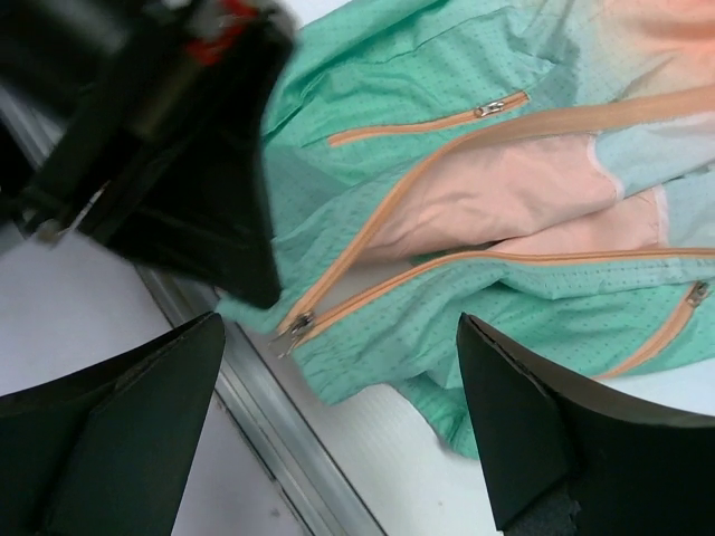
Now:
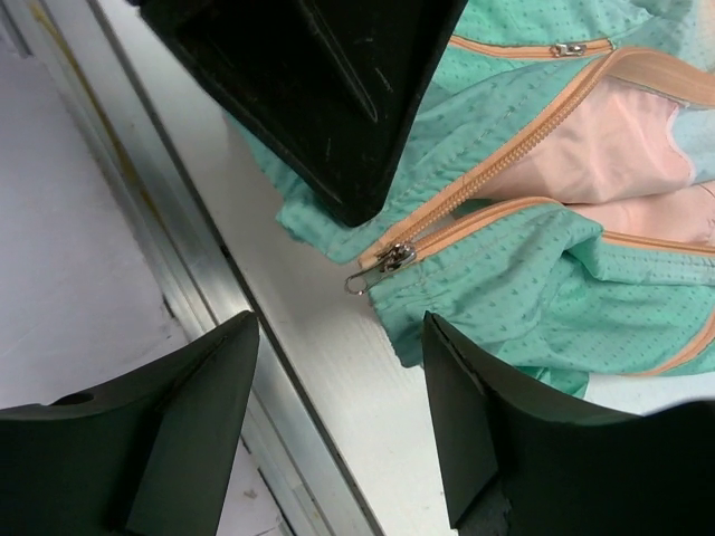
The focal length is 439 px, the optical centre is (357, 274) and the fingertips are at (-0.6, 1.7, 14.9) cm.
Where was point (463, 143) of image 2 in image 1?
[328, 241]
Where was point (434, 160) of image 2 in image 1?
[312, 255]
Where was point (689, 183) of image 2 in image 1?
[621, 198]
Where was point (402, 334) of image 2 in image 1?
[321, 381]
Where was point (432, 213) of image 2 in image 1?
[320, 290]
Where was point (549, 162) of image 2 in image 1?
[449, 220]
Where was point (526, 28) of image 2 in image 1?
[448, 102]
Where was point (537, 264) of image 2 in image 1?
[419, 316]
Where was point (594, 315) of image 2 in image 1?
[552, 328]
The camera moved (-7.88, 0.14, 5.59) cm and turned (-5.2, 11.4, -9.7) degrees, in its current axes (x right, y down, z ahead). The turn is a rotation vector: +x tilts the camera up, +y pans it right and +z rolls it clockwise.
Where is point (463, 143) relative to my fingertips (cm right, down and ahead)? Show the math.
Match in image 1: (328, 241)
Lens distortion: small
Corrected for the turn = (328, 241) rotated by (5.2, -11.4, 9.7) degrees = (247, 187)
Disparity in x = 247 − 463 = -216 px
Pixels from centre = 247 − 357 = -110 px
Depth = (focal length × move right − pixels from centre × move ahead) / disparity = (439 × (-7.88) − (-110) × 5.59) / (-216) = (-3459.32 − (-614.9)) / (-216) = -2844.42 / (-216) = 13.2 cm
Right of the camera = (x − centre x) × depth / focal length = (463 − 357) × 13.2 / 439 = 3.2 cm
Down from the camera = (y − centre y) × depth / focal length = (143 − 274) × 13.2 / 439 = -3.9 cm
Offset = (right, down, depth) − fingertips = (3.2, -3.9, 13.2) − (-0.6, 1.7, 14.9) = (3.8, -5.6, -1.7) cm
If I closed now, would that point be between the fingertips? no
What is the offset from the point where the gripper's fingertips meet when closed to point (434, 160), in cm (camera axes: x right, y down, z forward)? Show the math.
Match in image 1: (312, 255)
Lens distortion: small
Corrected for the turn = (312, 255) rotated by (5.2, -11.4, 9.7) degrees = (228, 198)
Disparity in x = 228 − 434 = -206 px
Pixels from centre = 228 − 357 = -129 px
Depth = (focal length × move right − pixels from centre × move ahead) / disparity = (439 × (-7.88) − (-129) × 5.59) / (-206) = (-3459.32 − (-721.11)) / (-206) = -2738.21 / (-206) = 13.3 cm
Right of the camera = (x − centre x) × depth / focal length = (434 − 357) × 13.3 / 439 = 2.3 cm
Down from the camera = (y − centre y) × depth / focal length = (160 − 274) × 13.3 / 439 = -3.5 cm
Offset = (right, down, depth) − fingertips = (2.3, -3.5, 13.3) − (-0.6, 1.7, 14.9) = (2.9, -5.2, -1.6) cm
If I closed now, would that point be between the fingertips? no
